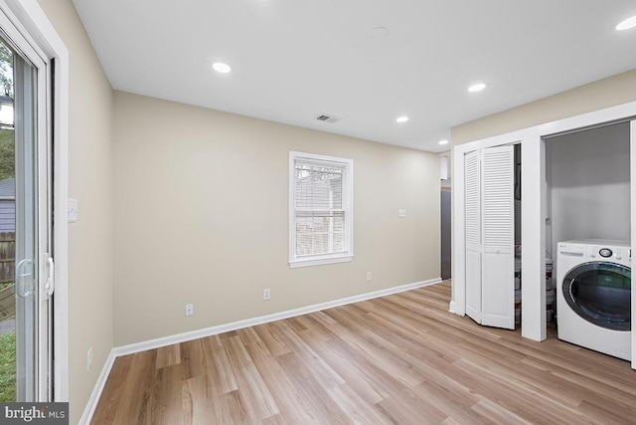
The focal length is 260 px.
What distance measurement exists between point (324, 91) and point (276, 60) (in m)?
0.64

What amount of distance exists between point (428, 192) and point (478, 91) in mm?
2526

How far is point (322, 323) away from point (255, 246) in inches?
49.2

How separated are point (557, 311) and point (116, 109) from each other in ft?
15.9

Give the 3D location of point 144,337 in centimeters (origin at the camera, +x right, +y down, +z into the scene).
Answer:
(-170, 123, 251)

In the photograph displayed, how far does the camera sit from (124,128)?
2443 millimetres

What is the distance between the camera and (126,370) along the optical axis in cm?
217

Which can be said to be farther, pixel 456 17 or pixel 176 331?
pixel 176 331

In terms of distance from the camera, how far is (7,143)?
40.8 inches

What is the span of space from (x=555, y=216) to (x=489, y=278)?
4.35 ft

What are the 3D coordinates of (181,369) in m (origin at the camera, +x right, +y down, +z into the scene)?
(-1.17, 1.34, 2.19)

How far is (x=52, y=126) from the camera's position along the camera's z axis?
1.28m

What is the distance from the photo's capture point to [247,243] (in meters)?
3.08

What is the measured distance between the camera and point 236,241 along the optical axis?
2996 millimetres

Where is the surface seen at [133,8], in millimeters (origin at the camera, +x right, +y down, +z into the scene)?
(-1073, -1185, 1486)

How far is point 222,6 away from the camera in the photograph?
1479 mm

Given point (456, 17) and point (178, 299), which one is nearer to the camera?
point (456, 17)

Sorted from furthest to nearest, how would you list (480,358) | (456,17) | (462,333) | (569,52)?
(462,333) → (480,358) → (569,52) → (456,17)

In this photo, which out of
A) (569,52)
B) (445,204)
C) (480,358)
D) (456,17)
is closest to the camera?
(456,17)

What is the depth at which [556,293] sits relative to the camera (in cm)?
267

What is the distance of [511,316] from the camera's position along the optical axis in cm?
287

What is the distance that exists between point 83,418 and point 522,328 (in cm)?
383
